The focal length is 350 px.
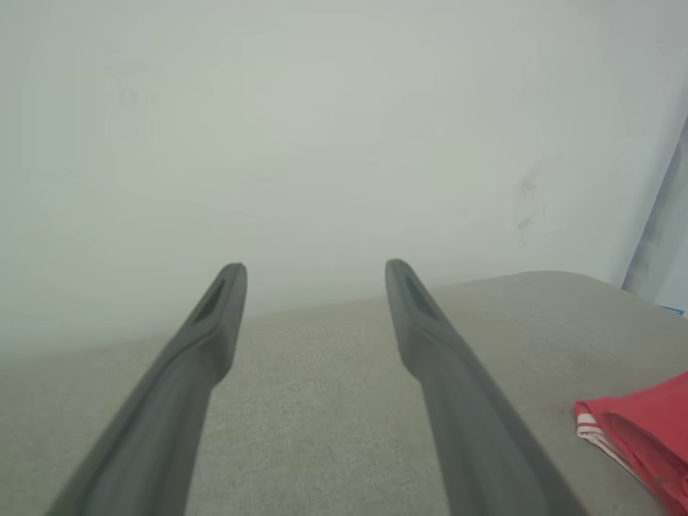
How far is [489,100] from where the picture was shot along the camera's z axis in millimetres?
635

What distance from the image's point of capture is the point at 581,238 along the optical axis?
0.888 metres

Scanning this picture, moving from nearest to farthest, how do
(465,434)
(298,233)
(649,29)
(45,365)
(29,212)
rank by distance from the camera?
(465,434) → (45,365) → (29,212) → (298,233) → (649,29)

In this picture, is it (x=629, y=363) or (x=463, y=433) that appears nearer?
(x=463, y=433)

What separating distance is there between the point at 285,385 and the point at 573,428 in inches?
9.45

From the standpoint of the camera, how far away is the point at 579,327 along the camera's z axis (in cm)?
43.4

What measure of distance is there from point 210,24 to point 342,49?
184 mm

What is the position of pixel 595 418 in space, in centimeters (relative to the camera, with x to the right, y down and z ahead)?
(20.3, 13.0, 28.8)

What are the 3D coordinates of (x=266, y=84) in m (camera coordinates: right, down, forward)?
(-0.109, -0.243, 0.479)

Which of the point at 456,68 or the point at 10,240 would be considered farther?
the point at 456,68

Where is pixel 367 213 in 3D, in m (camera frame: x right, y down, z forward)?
(0.039, -0.078, 0.620)

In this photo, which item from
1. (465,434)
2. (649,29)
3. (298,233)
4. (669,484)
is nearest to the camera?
(465,434)

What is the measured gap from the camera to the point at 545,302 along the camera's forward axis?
1.611 feet

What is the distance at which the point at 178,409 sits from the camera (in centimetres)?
6.2

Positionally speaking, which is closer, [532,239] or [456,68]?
[456,68]

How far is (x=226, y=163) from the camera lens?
0.496 meters

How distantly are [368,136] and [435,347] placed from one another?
1.763ft

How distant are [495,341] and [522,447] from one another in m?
0.368

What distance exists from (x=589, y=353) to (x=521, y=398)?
0.427 ft

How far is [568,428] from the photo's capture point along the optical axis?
0.288m

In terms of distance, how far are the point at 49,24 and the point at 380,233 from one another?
0.537m

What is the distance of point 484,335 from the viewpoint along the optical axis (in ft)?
1.324

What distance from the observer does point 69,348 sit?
50.6cm
